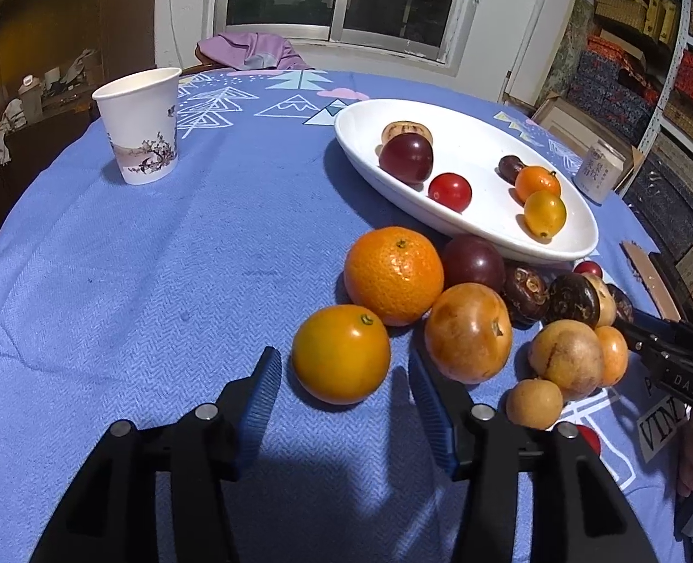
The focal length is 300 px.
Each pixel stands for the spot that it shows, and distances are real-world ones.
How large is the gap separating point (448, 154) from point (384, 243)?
21.3 cm

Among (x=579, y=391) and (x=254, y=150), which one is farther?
(x=254, y=150)

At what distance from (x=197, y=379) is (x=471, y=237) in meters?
0.150

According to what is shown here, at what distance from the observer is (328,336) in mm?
101

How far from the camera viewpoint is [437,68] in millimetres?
1122

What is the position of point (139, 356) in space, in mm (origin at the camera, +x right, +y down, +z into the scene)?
(-94, 34, 111)

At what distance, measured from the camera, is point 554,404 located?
106 mm

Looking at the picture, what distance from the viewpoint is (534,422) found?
0.345ft

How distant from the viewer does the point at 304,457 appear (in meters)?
0.101

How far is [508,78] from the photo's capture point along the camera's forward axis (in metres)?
1.124

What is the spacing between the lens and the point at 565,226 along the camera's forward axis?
8.98 inches

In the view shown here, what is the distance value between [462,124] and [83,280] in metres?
0.396

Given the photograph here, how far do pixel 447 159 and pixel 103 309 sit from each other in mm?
310

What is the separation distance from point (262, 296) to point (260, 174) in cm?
11.6

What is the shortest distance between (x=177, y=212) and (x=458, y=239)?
175 mm

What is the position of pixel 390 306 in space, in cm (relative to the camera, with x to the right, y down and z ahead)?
(1.9, 1.1, 12.8)

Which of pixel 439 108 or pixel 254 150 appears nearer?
pixel 254 150

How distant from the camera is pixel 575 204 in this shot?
9.27 inches

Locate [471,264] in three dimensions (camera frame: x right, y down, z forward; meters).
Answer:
(0.063, -0.009, 0.143)

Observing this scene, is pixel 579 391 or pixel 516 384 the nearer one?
pixel 579 391

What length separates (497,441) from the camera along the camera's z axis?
2.44 inches

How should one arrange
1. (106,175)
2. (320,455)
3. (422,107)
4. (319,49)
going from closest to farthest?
(320,455) < (106,175) < (422,107) < (319,49)

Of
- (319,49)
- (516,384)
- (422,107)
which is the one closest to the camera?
(516,384)
